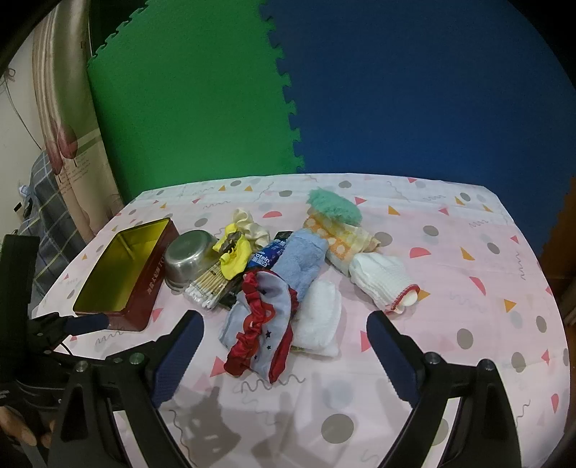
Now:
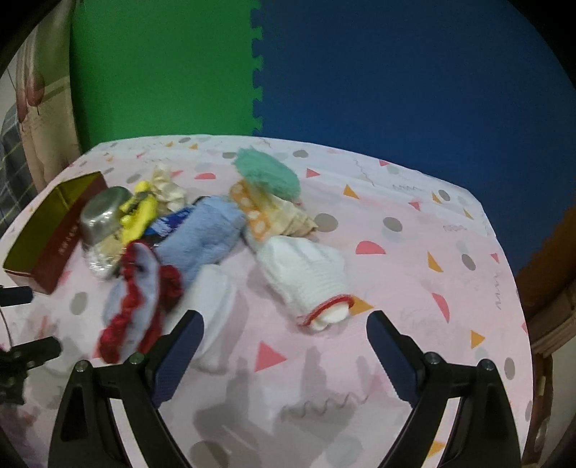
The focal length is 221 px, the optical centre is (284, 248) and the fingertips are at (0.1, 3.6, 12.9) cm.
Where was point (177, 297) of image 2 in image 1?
[295, 309]
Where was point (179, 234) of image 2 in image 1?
[282, 262]
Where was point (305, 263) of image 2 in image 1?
[382, 268]
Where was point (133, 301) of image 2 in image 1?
[261, 317]
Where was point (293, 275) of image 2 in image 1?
[376, 278]
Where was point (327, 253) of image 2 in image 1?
[392, 260]
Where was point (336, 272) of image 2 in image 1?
[402, 272]
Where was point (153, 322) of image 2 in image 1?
[288, 327]
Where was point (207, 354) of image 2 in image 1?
[330, 344]
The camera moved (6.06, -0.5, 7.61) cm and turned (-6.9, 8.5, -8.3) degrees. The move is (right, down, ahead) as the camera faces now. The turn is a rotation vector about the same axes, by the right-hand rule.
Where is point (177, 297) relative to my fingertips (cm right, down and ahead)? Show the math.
Match in image 1: (295, 309)
Lens distortion: too large to triangulate
Depth: about 16.8 cm
Right of the camera: about -9.1 cm
Down from the camera: about 4.1 cm
Offset = (right, down, depth) - fingertips = (-9.1, 4.1, 16.8) - (0.1, 3.6, 12.9) = (-9.2, 0.5, 3.9) cm
If I closed now, would that point be between the fingertips? no
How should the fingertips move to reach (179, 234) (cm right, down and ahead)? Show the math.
Match in image 1: (282, 262)
Lens distortion: too large to triangulate
Depth: about 19.6 cm
Right of the camera: about -10.1 cm
Down from the camera: about -1.4 cm
Offset = (right, down, depth) - fingertips = (-10.1, -1.4, 19.6) - (0.1, 3.6, 12.9) = (-10.2, -5.0, 6.7) cm
If I closed now, would that point be between the fingertips? no
